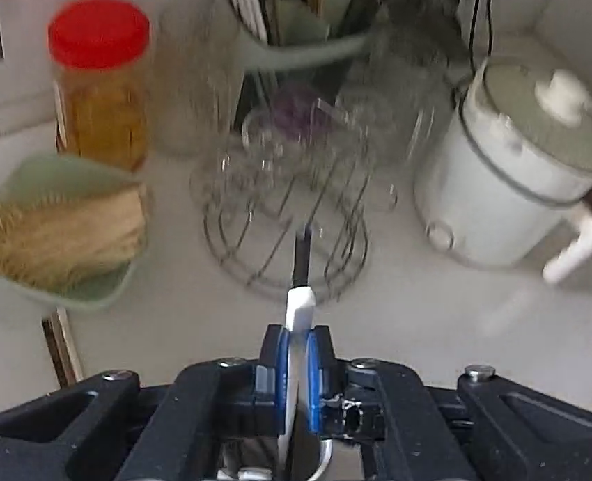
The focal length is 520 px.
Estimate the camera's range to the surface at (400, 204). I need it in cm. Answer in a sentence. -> The surface at (400, 204) has a depth from the camera of 60.6 centimetres.
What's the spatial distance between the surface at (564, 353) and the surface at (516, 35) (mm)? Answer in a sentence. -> Measured point to point, the surface at (564, 353) and the surface at (516, 35) are 738 millimetres apart.
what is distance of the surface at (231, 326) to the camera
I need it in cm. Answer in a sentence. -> The camera sees the surface at (231, 326) at a depth of 46.6 centimetres.
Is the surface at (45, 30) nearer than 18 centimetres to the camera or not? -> no
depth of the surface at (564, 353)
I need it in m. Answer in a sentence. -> Relative to the camera, the surface at (564, 353) sits at a depth of 0.548 metres.
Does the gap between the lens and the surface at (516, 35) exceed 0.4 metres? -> yes
